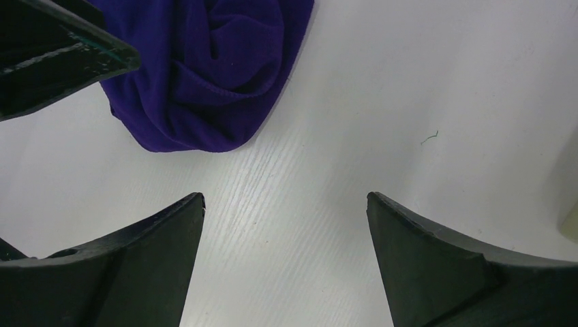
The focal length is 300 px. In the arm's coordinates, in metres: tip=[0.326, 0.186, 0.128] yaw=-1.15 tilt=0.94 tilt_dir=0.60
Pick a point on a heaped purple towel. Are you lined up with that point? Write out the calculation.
Heaped purple towel: pixel (217, 45)
Going straight down, the gripper lands at: (317, 186)
Gap right in the image ~ -0.078 m
Gap up in the image ~ 0.122 m
Image right, in the arm's axes = (cos(yaw), sin(yaw)) = (cos(-1.15), sin(-1.15)) = (0.408, -0.913)
Image up, in the arm's axes = (-sin(yaw), cos(yaw)) = (0.913, 0.408)
Move = gap right * image right + gap up * image up = -0.078 * (0.408, -0.913) + 0.122 * (0.913, 0.408) = (0.080, 0.121) m
Target = tip + move = (0.326, 0.186) + (0.080, 0.121) = (0.406, 0.307) m
Distance to move = sqrt(0.080**2 + 0.121**2) = 0.145 m
Lined up (within 0.02 m)? 0.145 >= 0.02, so no
